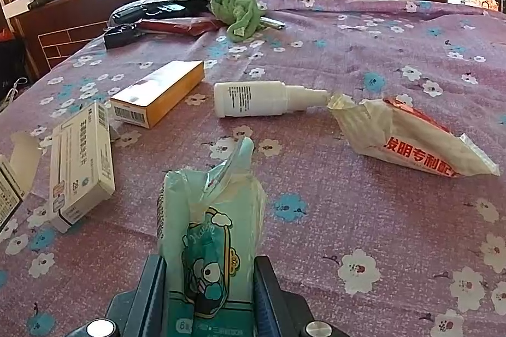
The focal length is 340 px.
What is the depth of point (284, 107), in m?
0.27
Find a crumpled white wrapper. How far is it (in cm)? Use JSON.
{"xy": [408, 136], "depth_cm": 18.8}
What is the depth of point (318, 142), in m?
0.24
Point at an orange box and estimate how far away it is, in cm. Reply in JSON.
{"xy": [157, 93], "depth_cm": 30.2}
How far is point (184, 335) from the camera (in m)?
0.10
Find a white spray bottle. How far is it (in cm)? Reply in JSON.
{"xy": [266, 98], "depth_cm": 27.0}
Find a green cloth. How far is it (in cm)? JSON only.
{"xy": [239, 8], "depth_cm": 47.0}
